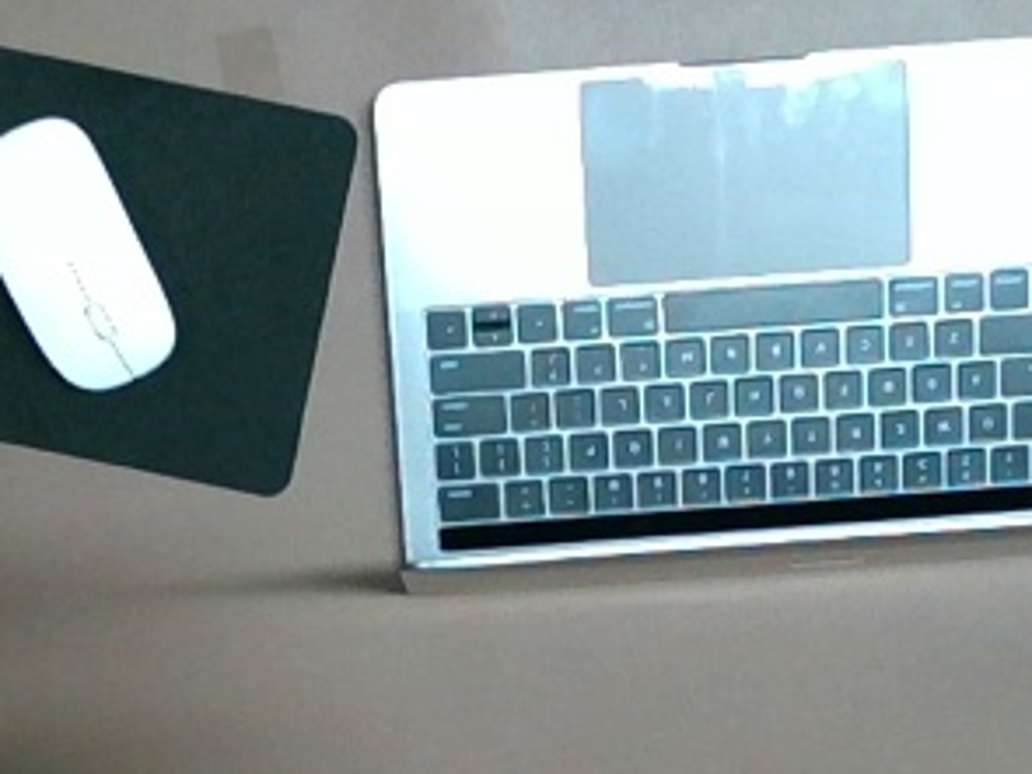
If the white mouse were pushed directly toward the centre of the photo, which way would it move in the image, right or left? Right.
If a tape measure were stretched from the laptop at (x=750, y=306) to the white mouse, which way would it unroll in the image, left or right? Left.
